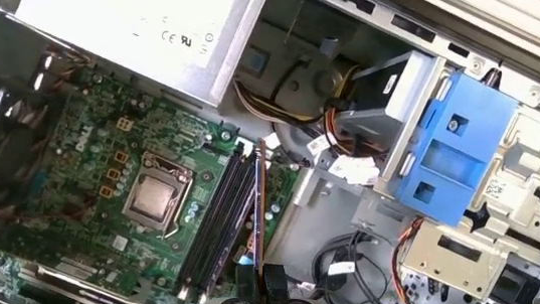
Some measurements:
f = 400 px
Measured from the camera, the CPU at 153,197 is 0.380 meters away.
The span of the blue caddy at 455,143 along its longest direction is 0.081 meters.
The breadth of the blue caddy at 455,143 is about 0.046 meters.
